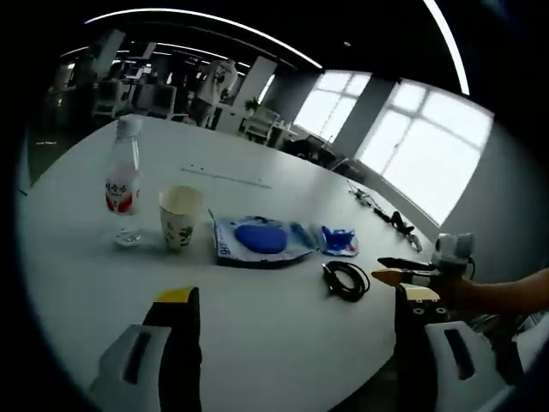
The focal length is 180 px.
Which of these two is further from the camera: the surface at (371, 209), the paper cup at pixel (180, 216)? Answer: The surface at (371, 209)
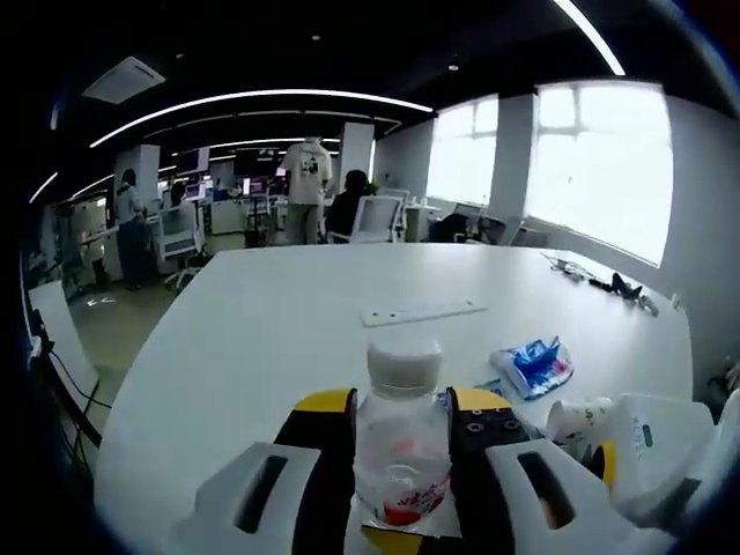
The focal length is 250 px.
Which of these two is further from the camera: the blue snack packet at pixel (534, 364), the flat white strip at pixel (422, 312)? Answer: The flat white strip
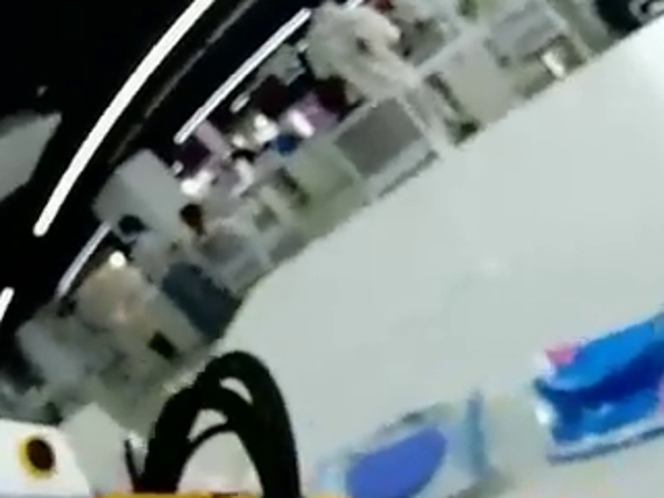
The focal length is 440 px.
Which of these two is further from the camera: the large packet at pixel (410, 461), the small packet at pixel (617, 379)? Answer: The large packet
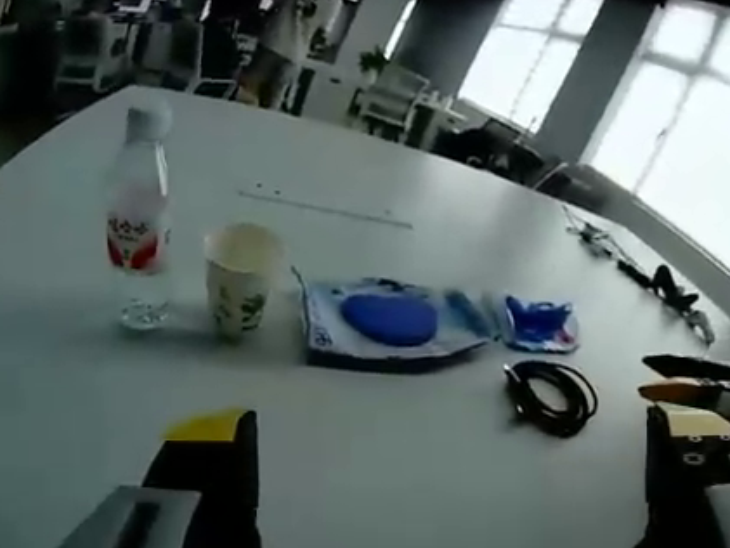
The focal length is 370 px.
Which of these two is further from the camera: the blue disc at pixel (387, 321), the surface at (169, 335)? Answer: The blue disc at pixel (387, 321)
